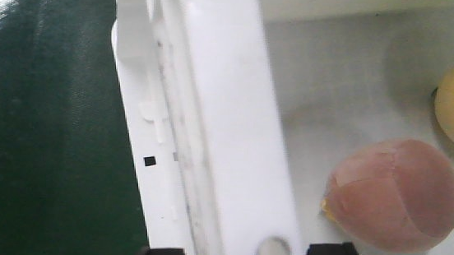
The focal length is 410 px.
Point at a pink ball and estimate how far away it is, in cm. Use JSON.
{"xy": [394, 196], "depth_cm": 24.4}
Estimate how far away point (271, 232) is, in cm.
8.4
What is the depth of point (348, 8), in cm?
32.2
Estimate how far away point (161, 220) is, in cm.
25.7
